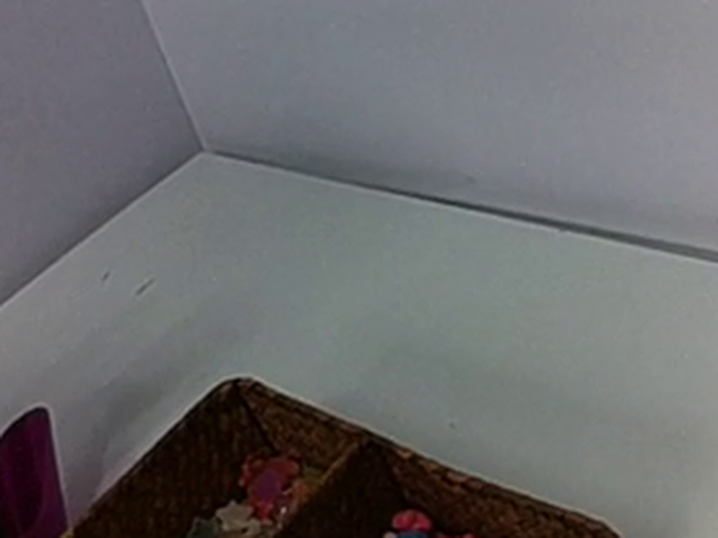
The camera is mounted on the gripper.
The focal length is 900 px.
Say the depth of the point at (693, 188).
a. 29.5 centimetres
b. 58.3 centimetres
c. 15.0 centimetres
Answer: b. 58.3 centimetres
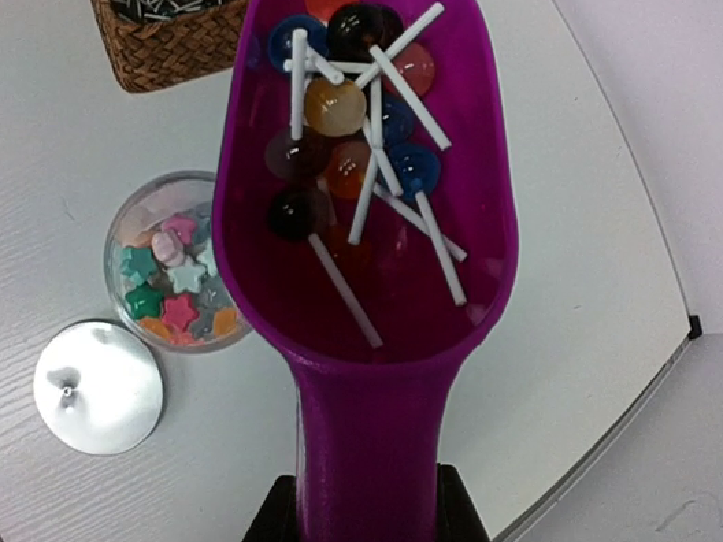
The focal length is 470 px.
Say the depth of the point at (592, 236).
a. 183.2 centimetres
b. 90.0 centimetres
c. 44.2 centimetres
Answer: c. 44.2 centimetres
